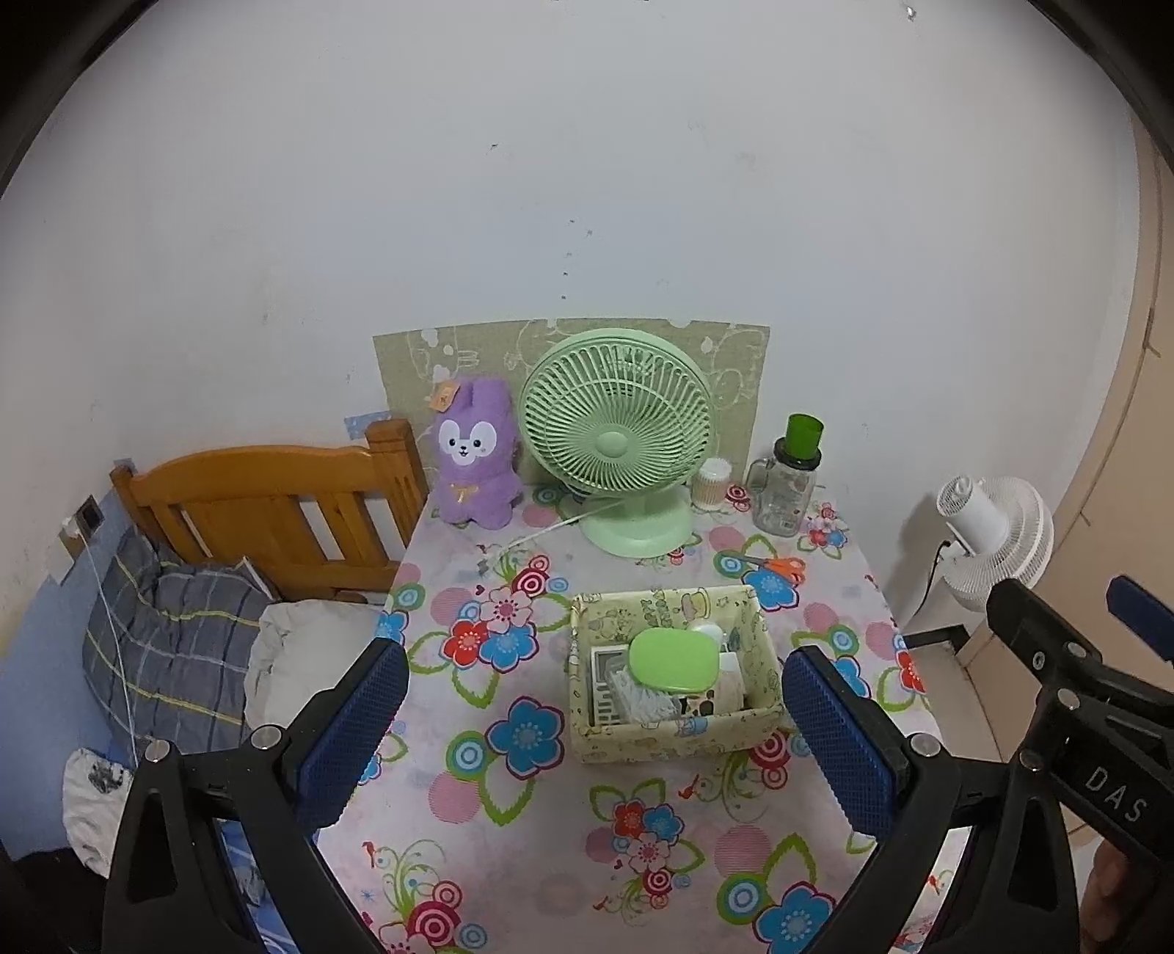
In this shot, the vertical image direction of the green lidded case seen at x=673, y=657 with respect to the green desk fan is down.
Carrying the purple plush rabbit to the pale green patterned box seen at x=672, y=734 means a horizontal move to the right in the frame.
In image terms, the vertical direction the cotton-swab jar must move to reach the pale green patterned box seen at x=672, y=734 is down.
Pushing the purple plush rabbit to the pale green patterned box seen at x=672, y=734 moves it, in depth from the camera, closer
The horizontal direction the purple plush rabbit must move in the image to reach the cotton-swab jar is right.
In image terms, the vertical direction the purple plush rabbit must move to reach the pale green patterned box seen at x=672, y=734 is down.
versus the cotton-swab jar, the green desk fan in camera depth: closer
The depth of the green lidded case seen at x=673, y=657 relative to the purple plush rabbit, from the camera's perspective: closer.
